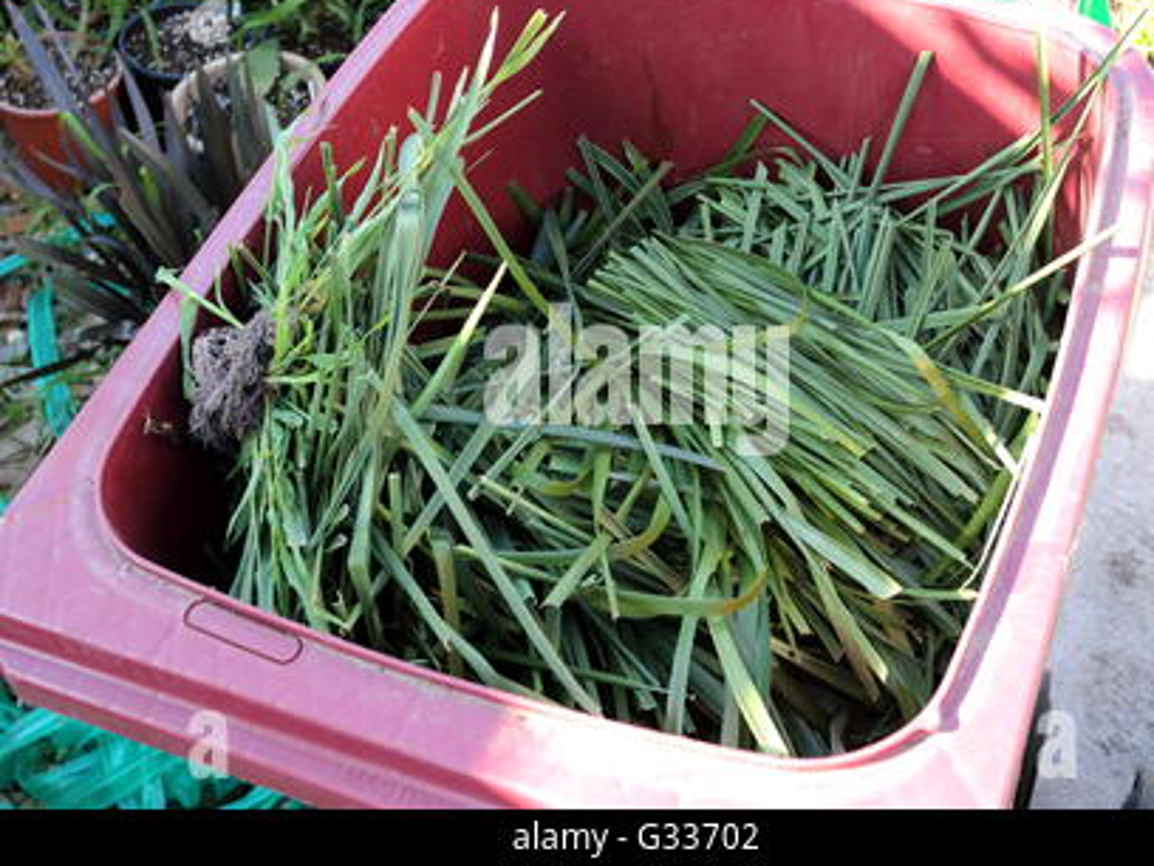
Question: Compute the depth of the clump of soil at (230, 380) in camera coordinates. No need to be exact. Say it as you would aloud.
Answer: one hundred thirty centimetres

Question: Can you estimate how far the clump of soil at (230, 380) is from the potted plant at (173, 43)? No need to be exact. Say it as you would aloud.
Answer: ninety-seven centimetres

